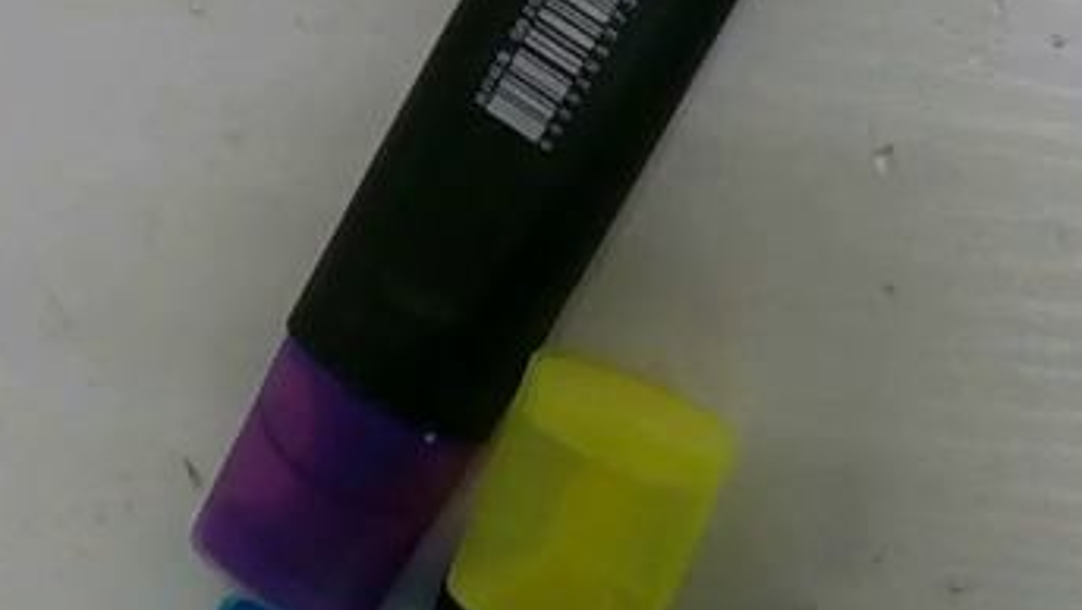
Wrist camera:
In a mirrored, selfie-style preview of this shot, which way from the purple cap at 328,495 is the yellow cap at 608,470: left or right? left
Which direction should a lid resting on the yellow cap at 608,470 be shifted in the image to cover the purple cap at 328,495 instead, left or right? left
